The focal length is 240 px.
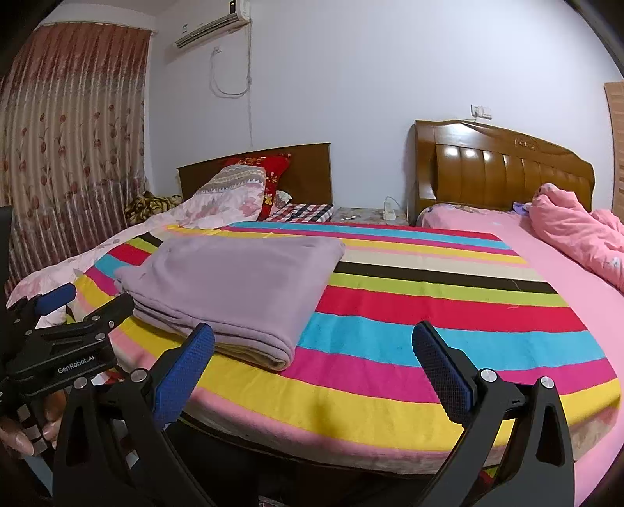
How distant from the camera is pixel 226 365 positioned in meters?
0.219

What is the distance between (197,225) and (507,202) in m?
1.955

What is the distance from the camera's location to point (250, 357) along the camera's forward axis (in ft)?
0.707

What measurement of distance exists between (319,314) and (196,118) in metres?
2.344

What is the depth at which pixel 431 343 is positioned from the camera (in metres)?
0.093

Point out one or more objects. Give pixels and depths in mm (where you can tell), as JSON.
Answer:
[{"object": "blanket", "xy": [429, 312], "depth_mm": 280}, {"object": "pants", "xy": [230, 289], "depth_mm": 272}, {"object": "pink duvet", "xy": [577, 238]}]

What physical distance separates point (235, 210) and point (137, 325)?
3.739 feet

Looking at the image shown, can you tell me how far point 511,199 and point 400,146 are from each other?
0.889 meters

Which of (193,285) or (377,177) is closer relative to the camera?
(193,285)

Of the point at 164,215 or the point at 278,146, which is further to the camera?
the point at 278,146

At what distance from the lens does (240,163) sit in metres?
1.701

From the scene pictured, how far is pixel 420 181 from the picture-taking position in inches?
57.75

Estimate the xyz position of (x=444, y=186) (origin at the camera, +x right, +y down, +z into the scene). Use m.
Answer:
(0.843, -0.468, 1.363)

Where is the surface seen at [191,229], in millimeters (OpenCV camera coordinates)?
(-402, -94, 718)

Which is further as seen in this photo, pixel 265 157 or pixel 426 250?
pixel 265 157

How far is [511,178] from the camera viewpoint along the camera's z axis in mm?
1172

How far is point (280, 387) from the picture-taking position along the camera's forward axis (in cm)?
19.5

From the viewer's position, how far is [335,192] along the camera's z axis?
1786 mm
